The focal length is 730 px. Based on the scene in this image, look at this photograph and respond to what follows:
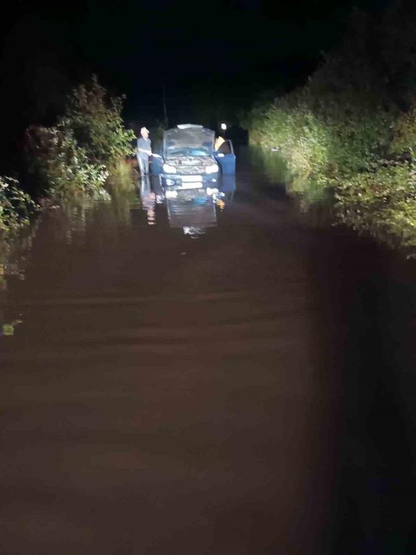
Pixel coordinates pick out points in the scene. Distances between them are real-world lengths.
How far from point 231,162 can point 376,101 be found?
26.4ft

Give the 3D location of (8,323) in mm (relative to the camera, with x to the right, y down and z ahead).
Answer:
(-2301, 528, 8438)

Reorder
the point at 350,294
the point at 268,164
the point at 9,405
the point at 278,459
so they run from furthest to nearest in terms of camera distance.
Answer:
1. the point at 268,164
2. the point at 350,294
3. the point at 9,405
4. the point at 278,459

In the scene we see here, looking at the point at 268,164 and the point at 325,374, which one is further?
the point at 268,164

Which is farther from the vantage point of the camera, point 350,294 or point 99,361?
point 350,294

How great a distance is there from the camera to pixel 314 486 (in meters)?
4.89

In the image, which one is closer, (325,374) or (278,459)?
(278,459)

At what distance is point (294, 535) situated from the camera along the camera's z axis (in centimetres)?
441

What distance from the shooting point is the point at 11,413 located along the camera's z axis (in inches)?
240

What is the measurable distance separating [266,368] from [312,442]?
1455mm

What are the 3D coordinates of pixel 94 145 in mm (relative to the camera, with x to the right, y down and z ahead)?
(-3579, -4174, 23125)

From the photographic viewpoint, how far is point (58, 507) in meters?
4.73

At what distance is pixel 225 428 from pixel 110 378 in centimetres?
148

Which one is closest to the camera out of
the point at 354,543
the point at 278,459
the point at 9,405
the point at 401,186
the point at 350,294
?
the point at 354,543

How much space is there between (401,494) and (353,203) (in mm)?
12233

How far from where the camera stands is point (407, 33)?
54.2ft

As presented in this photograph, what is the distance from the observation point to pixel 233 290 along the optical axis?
31.0 ft

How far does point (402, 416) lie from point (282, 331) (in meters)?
2.30

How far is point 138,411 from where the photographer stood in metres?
6.07

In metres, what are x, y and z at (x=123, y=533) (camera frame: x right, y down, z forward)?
(-0.51, 1.55, 4.45)

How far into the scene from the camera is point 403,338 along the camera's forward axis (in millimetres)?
7465

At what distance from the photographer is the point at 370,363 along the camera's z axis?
6871 mm

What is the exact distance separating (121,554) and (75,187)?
16076 mm
